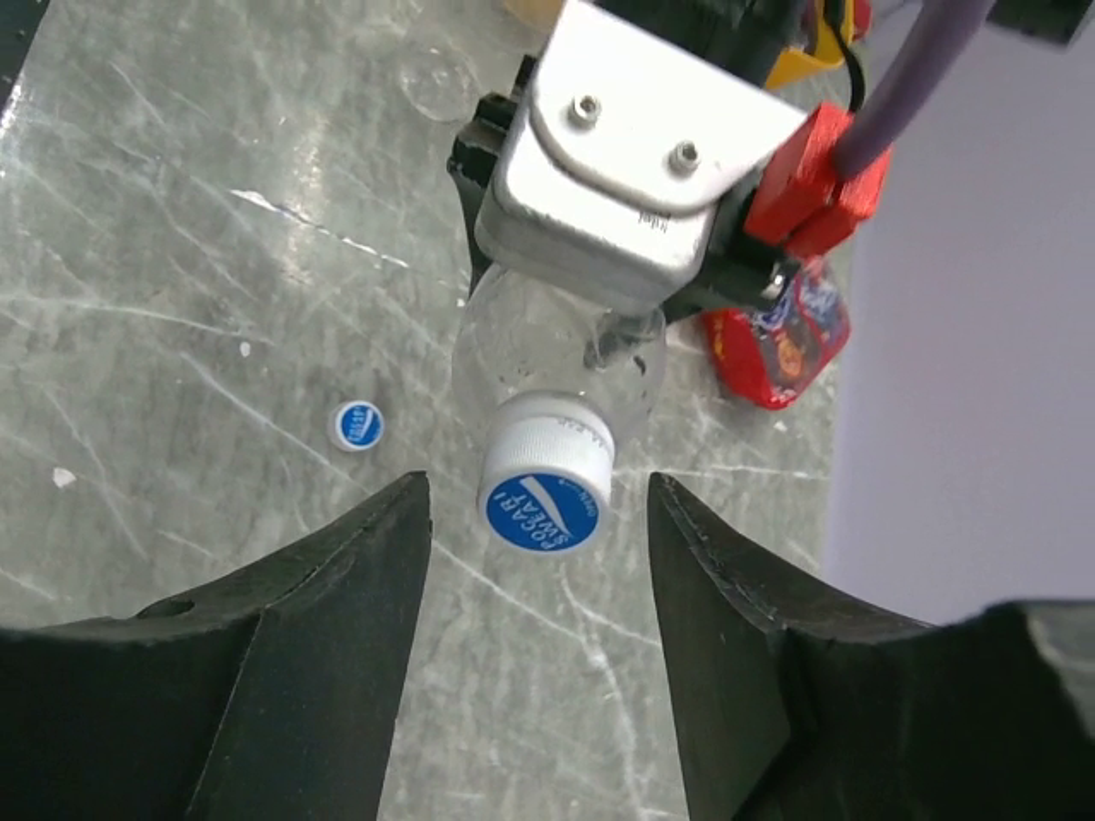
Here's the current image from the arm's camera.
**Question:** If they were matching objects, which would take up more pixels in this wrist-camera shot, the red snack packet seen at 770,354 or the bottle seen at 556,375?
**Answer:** the bottle

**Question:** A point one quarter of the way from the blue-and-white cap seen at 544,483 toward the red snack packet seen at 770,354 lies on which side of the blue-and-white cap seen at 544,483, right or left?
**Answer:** right

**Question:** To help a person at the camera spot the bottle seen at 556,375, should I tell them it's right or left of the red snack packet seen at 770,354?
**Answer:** left

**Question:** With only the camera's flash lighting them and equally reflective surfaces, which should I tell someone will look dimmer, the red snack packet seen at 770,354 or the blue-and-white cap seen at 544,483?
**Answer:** the red snack packet

